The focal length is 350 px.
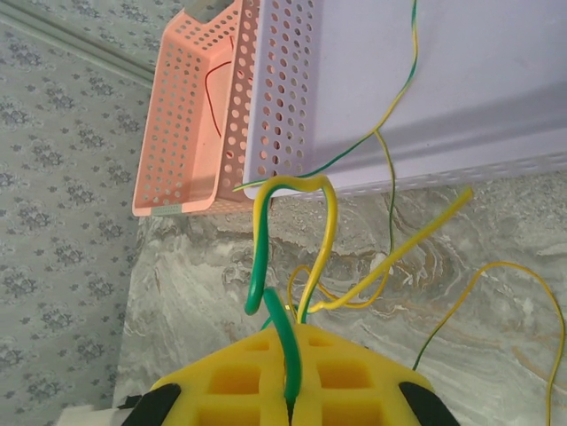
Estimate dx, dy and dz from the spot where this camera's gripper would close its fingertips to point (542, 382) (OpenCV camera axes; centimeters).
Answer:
(14.9, 6.3, 10.7)

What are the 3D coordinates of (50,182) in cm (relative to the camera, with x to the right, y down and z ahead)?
(-43.2, -5.7, 63.1)

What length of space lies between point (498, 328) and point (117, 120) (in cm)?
75.7

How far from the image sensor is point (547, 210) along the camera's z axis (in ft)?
0.699

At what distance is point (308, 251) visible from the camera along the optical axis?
347 mm

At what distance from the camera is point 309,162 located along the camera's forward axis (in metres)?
0.356

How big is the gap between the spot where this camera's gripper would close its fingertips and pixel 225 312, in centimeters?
35.0

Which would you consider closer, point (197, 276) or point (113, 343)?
point (197, 276)

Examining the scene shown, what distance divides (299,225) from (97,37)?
24.35 inches

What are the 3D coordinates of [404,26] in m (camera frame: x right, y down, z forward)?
(0.109, -0.170, 0.311)

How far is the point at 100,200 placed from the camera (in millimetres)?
690

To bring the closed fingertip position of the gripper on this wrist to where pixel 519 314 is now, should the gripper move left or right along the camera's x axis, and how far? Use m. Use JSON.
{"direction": "right", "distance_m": 0.145}

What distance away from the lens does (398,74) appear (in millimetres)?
306

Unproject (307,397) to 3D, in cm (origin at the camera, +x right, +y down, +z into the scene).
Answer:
(0.4, 3.2, 6.0)

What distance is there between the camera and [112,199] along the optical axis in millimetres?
706

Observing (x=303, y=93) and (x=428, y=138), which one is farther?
(x=303, y=93)

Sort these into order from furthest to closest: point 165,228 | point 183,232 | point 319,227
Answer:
1. point 165,228
2. point 183,232
3. point 319,227

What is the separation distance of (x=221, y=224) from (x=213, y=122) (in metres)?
0.167

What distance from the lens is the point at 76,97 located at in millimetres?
677

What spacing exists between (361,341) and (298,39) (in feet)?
0.993

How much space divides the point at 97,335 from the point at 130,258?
15.6 centimetres

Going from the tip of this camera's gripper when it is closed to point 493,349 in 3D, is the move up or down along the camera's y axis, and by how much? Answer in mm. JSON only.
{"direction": "down", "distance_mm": 52}

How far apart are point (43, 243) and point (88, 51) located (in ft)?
1.273

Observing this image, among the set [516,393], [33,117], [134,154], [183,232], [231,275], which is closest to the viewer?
[516,393]

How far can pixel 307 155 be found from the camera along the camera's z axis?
355mm

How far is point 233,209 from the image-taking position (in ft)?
1.336

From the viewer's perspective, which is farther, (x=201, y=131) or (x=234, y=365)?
(x=201, y=131)
